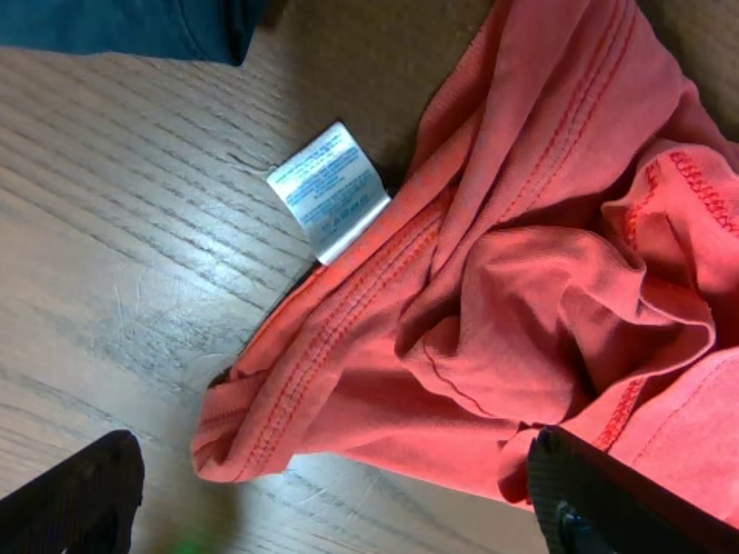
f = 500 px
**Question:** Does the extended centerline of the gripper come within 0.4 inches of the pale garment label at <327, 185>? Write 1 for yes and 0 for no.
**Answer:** 0

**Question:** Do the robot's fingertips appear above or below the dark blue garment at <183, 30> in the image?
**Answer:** below

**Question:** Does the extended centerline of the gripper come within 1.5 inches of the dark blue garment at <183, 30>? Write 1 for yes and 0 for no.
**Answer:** 0

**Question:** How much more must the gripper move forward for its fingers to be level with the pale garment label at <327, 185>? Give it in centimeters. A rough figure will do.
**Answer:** 10

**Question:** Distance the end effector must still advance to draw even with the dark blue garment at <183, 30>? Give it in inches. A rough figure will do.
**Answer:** 3

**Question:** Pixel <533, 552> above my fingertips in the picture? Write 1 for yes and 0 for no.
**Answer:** 0

